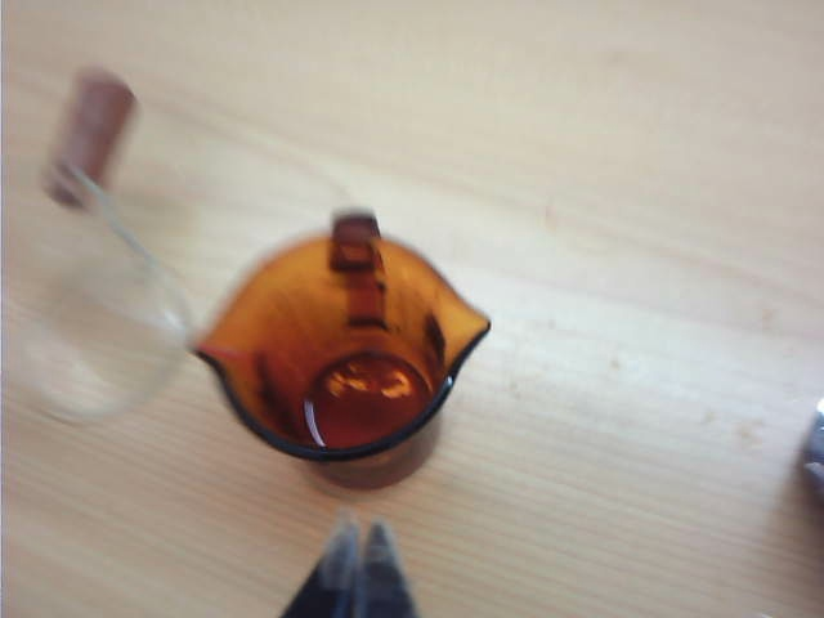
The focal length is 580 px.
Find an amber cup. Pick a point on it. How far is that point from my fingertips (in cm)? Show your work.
Where the fingertips would meet: at (364, 535), depth ≈ 9.6 cm
Amber cup: at (339, 350), depth ≈ 19.9 cm
Forward = object depth - fingertip depth = 19.9 - 9.6 = 10.3 cm
Right of the fingertips ≈ -1.8 cm
Down from the fingertips ≈ -2.2 cm
Straight-line distance = sqrt(forward^2 + right^2 + down^2) = sqrt(10.3^2 + (-1.8)^2 + (-2.2)^2) = 10.7 cm
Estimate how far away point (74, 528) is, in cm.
18.6
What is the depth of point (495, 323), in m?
0.21
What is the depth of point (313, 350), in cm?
18.5
